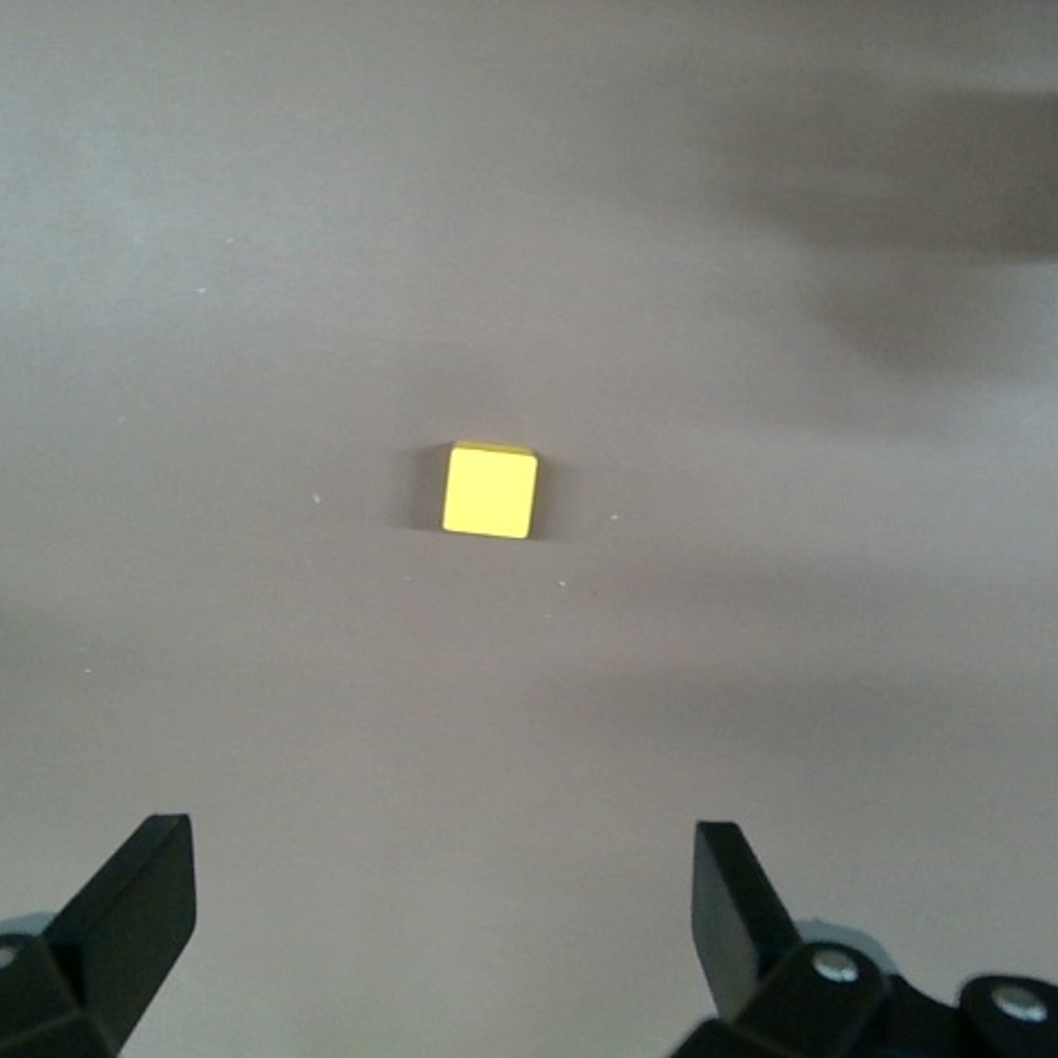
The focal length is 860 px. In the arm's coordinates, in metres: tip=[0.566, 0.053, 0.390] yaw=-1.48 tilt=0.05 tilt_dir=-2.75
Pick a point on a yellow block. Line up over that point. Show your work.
Yellow block: at (490, 490)
Spot straight below the gripper: (474, 535)
Error right in the image ≈ 0.009 m
Error up in the image ≈ 0.026 m
Image right, in the arm's axes = (cos(yaw), sin(yaw)) = (cos(-1.48), sin(-1.48)) = (0.091, -0.996)
Image up, in the arm's axes = (-sin(yaw), cos(yaw)) = (0.996, 0.091)
Move = error right * image right + error up * image up = 0.009 * (0.091, -0.996) + 0.026 * (0.996, 0.091) = (0.027, -0.007) m
New position = tip + move = (0.566, 0.053) + (0.027, -0.007) = (0.593, 0.046) m
Length of the move = sqrt(0.027^2 + (-0.007)^2) = 0.028 m
Lined up before the move (within 0.02 m)? 0.028 >= 0.02, so no
